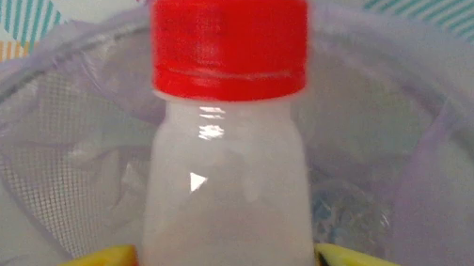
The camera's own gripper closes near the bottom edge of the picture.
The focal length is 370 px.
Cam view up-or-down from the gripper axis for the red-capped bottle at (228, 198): Up
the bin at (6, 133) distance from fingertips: 15.5 cm
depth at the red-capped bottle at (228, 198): 7.6 cm
